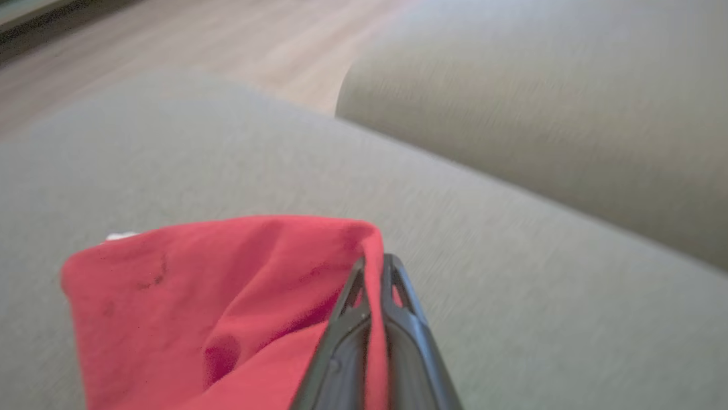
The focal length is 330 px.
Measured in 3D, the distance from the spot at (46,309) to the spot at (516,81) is 48.6 centimetres.
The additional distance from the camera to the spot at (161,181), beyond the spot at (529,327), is 10.9 centimetres.
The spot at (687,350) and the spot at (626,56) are 38.1 centimetres apart.
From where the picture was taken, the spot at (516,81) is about 40.0 centimetres away.
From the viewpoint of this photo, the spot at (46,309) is 21.4 centimetres away.
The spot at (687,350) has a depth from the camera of 17.0 centimetres.
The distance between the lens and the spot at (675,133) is 33.2 centimetres.
